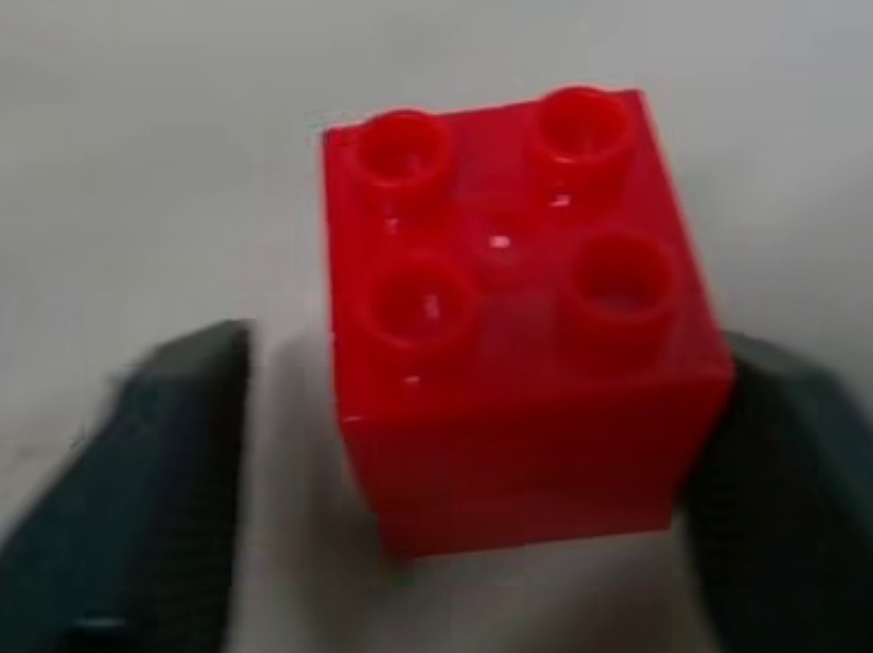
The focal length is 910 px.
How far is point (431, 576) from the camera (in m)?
0.091
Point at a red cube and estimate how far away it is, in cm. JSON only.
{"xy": [532, 370], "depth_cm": 7.3}
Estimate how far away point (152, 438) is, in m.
0.074
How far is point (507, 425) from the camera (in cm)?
7.4
